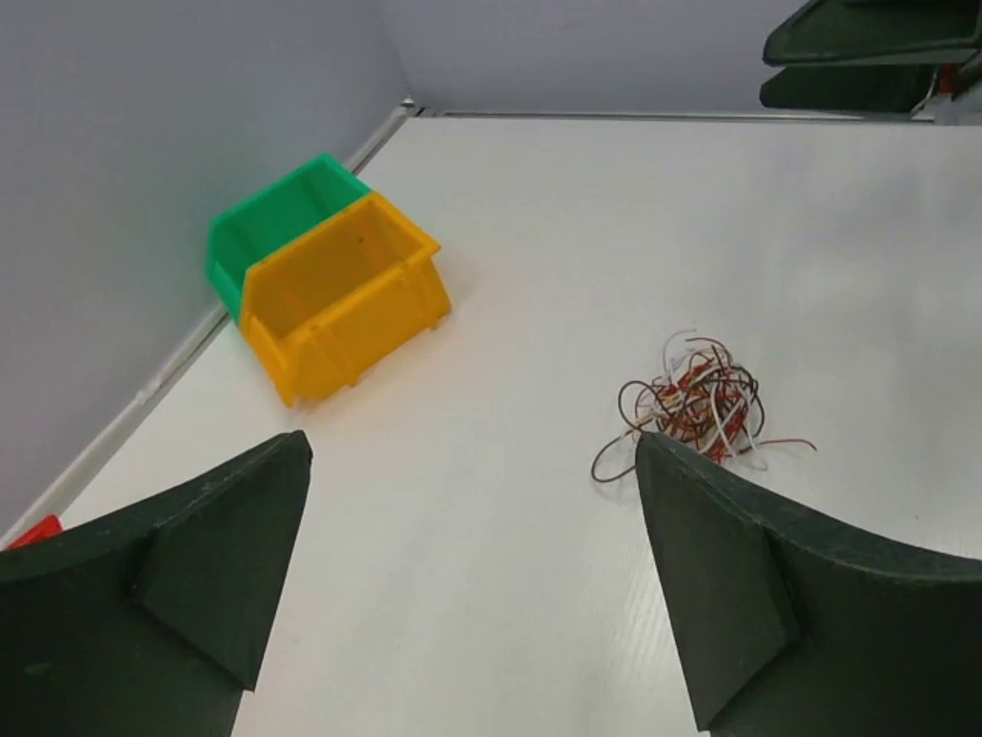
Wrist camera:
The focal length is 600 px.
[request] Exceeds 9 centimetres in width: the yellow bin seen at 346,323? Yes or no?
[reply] Yes
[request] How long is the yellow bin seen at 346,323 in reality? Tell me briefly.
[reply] 19 centimetres, roughly.
